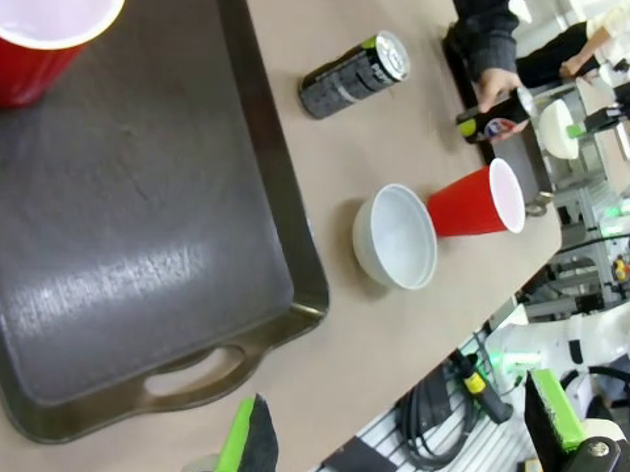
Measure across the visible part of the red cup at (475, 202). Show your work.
Actual size ~ 7.4 cm
Edges: (466, 176), (486, 233)
Size in pixels = sqrt((486 - 466)**2 + (233 - 176)**2) = 60 px
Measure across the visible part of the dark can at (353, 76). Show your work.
Actual size ~ 4.7 cm
Edges: (341, 56), (366, 97)
Size in pixels = sqrt((366 - 341)**2 + (97 - 56)**2) = 48 px
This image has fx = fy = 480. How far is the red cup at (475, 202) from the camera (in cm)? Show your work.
Distance from the camera = focal length * actual size / size in pixels = 480 * 7.4 / 60 = 59.2 cm
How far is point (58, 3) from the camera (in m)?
0.238
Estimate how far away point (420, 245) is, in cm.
53.8
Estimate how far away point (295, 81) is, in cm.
49.3
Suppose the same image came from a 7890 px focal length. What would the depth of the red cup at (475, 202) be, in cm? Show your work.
Distance from the camera = focal length * actual size / size in pixels = 7890 * 7.4 / 60 = 973.1 cm
